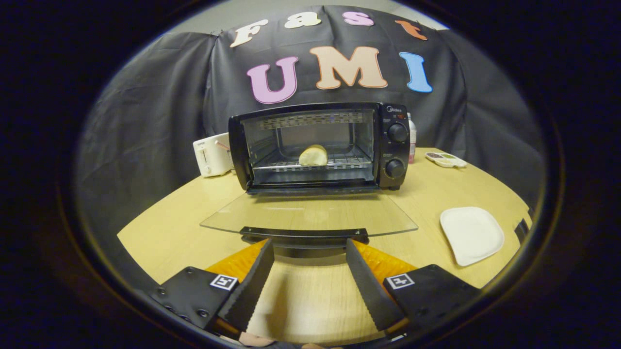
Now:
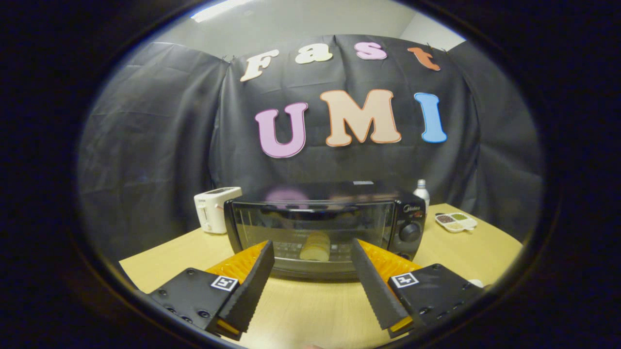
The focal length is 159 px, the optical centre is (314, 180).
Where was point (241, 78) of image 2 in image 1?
[231, 45]
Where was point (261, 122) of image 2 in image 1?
[253, 76]
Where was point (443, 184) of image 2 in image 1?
[431, 129]
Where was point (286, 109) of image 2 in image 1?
[277, 63]
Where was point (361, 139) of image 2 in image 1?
[349, 83]
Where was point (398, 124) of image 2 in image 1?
[384, 74]
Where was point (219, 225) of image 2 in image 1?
[219, 164]
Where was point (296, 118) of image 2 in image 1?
[287, 68]
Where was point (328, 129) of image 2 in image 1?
[318, 76]
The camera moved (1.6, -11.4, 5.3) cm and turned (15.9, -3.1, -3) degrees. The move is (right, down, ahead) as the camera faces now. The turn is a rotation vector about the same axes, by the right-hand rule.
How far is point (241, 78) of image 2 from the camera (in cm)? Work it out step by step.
Same point in image 1: (231, 45)
Lens distortion: too large to triangulate
Depth ≈ 78.0 cm
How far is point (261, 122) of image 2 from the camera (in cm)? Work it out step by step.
Same point in image 1: (253, 76)
Lens distortion: too large to triangulate
Depth ≈ 76.3 cm
